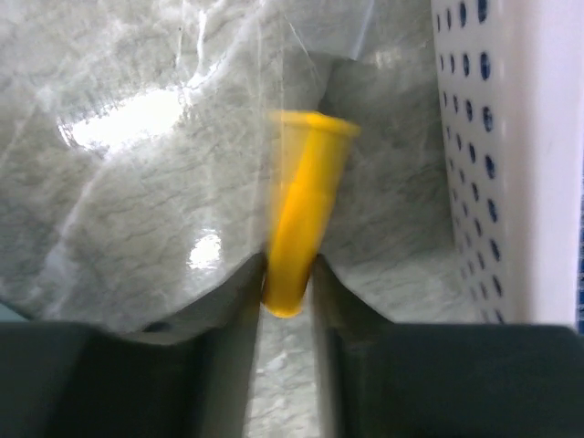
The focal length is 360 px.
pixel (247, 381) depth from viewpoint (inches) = 4.3
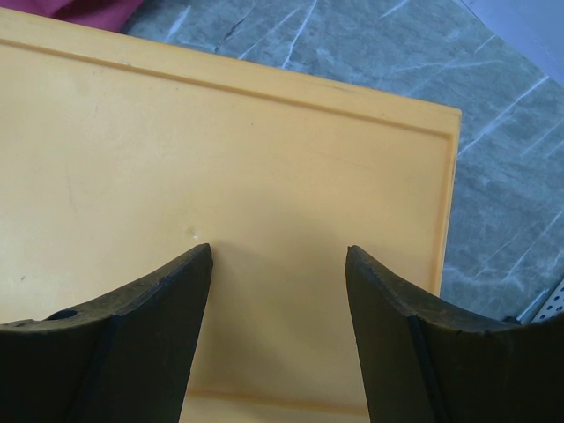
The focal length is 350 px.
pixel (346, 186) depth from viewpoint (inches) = 6.4
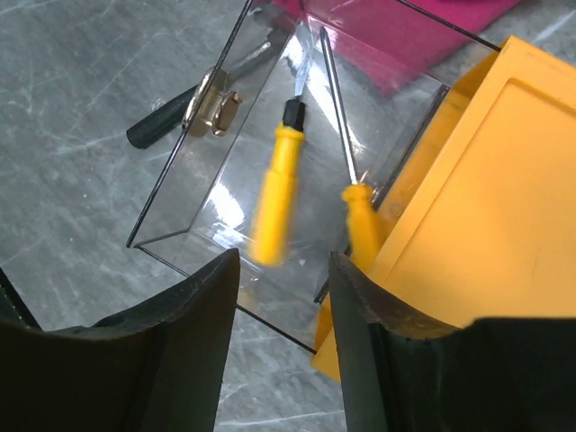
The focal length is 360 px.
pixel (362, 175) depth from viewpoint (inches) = 11.6
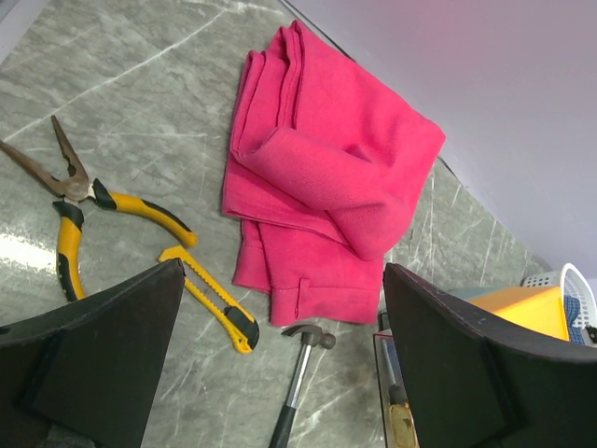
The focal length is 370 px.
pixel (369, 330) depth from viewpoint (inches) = 18.7
